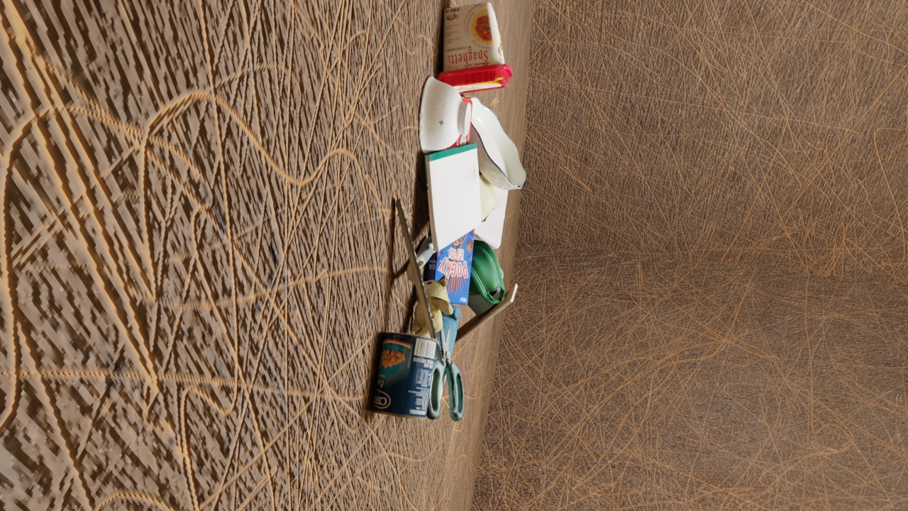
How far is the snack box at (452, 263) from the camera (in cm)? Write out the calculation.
Edge pixels: (469, 231), (462, 304)
Real span ≈ 13.2 cm
Span in the image = √((469 - 462)² + (304 - 231)²) = 73 px
Focal length ≈ 650 px
Distance from the camera = focal length · real span / span in the image = 650 · 13.2 / 73 = 117.5 cm
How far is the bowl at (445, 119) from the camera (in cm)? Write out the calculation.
Edge pixels: (431, 76), (431, 152)
Real span ≈ 11.7 cm
Span in the image = 152 - 76 = 76 px
Distance from the camera = focal length · real span / span in the image = 650 · 11.7 / 76 = 100.1 cm
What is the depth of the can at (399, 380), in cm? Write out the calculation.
Edge pixels: (409, 334), (397, 415)
Real span ≈ 11.2 cm
Span in the image = √((409 - 397)² + (415 - 334)²) = 82 px
Distance from the camera = focal length · real span / span in the image = 650 · 11.2 / 82 = 88.8 cm
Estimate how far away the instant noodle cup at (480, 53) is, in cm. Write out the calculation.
Edge pixels: (475, 3), (475, 91)
Real span ≈ 14.2 cm
Span in the image = 91 - 3 = 88 px
Distance from the camera = focal length · real span / span in the image = 650 · 14.2 / 88 = 104.9 cm
